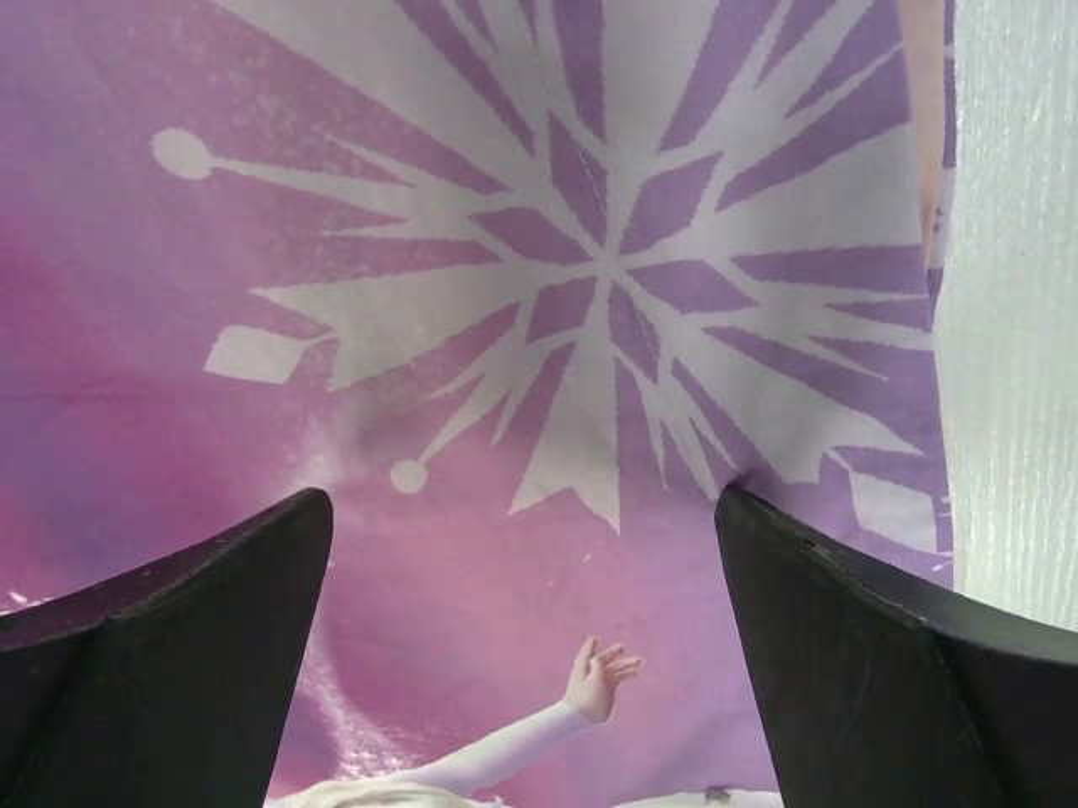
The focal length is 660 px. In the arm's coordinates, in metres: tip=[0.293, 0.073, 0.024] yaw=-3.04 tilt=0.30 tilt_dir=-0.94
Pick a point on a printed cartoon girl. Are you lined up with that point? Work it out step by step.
Printed cartoon girl: at (443, 783)
Where the gripper would land: (526, 484)
Offset right in the image: about -0.036 m
Offset up in the image: about -0.179 m
Image right, in the arm's axes = (cos(yaw), sin(yaw)) = (cos(-3.04), sin(-3.04)) = (-0.995, -0.101)
Image up, in the arm's axes = (-sin(yaw), cos(yaw)) = (0.101, -0.995)
Move = offset right * image right + offset up * image up = -0.036 * (-0.995, -0.101) + (-0.179) * (0.101, -0.995) = (0.018, 0.182) m
Target = tip + move = (0.293, 0.073) + (0.018, 0.182) = (0.311, 0.255) m
Distance to move = sqrt(0.018^2 + 0.182^2) = 0.183 m
Lined up (within 0.02 m)? 0.183 >= 0.02, so no
